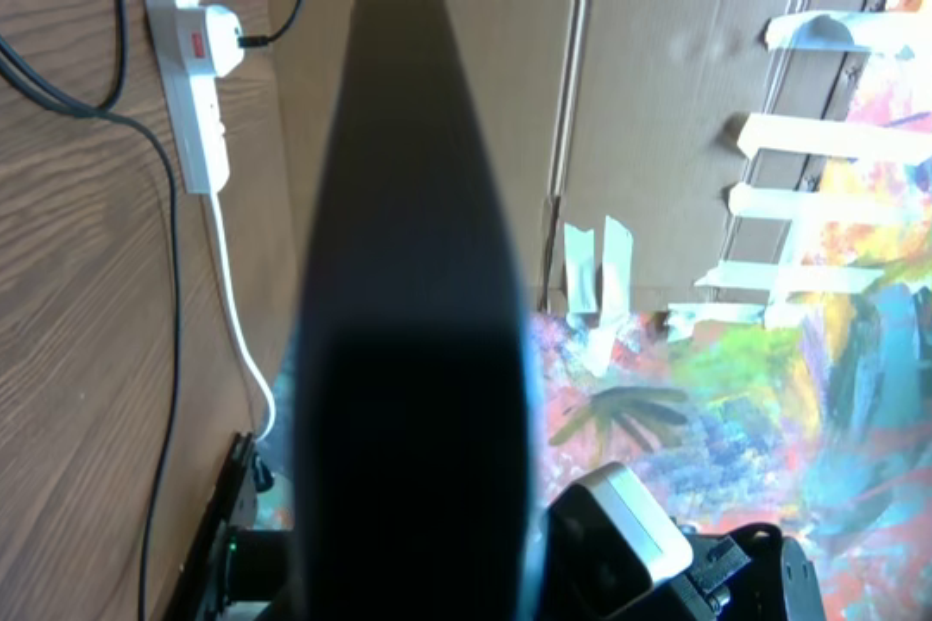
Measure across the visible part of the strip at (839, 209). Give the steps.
True size ≈ 34.4 cm
Opposite edges: (728, 198), (922, 218)
Apparent size = √((922 - 728)² + (218 - 198)²) = 195 px
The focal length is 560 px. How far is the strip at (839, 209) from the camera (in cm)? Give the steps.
Depth = focal length × true size / apparent size = 560 × 34.4 / 195 = 98.8 cm
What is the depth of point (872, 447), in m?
1.204
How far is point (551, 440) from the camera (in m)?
1.211
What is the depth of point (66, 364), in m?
0.328
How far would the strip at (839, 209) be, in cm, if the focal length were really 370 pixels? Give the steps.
Depth = focal length × true size / apparent size = 370 × 34.4 / 195 = 65.3 cm
